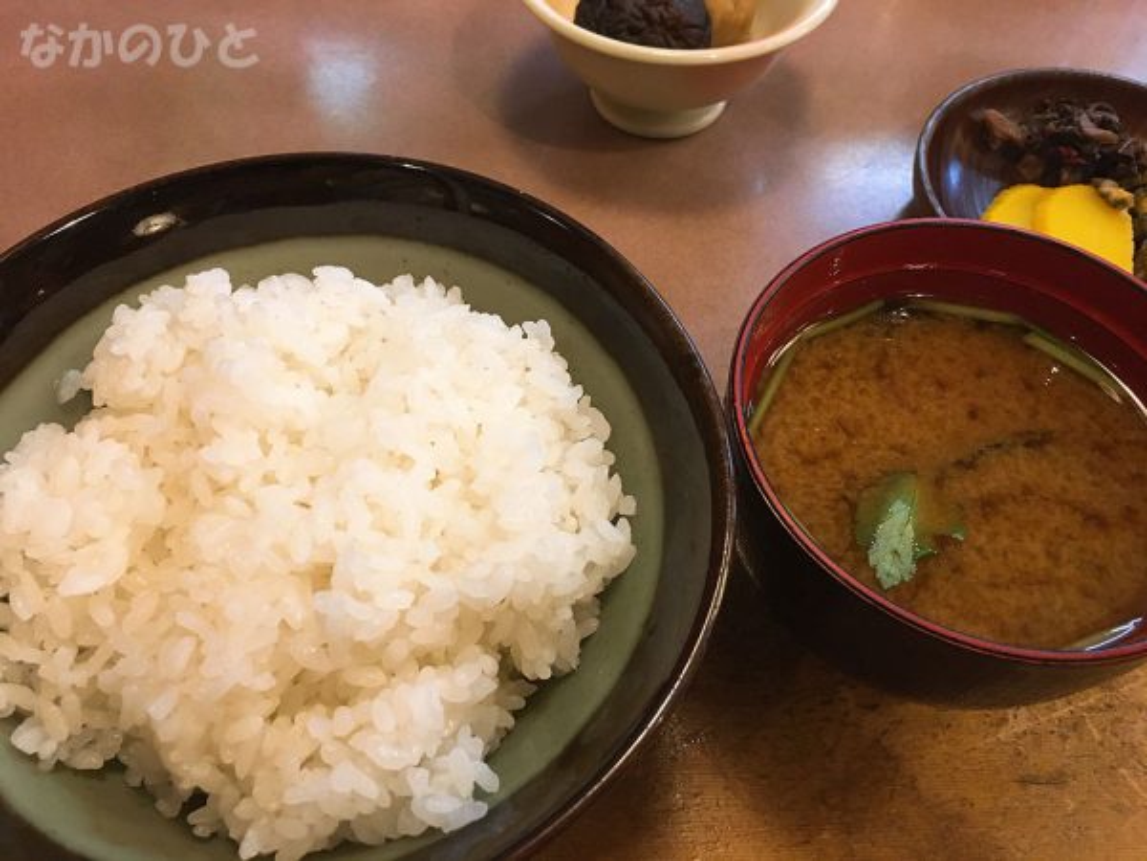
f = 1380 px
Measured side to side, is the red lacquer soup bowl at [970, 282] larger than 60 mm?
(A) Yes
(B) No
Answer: A
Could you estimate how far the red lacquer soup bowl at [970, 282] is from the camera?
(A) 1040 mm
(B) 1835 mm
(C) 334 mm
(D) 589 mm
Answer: C
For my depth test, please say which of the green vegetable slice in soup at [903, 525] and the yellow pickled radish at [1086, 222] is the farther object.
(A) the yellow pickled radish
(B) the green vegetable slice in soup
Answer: A
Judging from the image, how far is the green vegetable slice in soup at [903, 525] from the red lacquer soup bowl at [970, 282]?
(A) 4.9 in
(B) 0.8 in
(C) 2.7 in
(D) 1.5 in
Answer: C
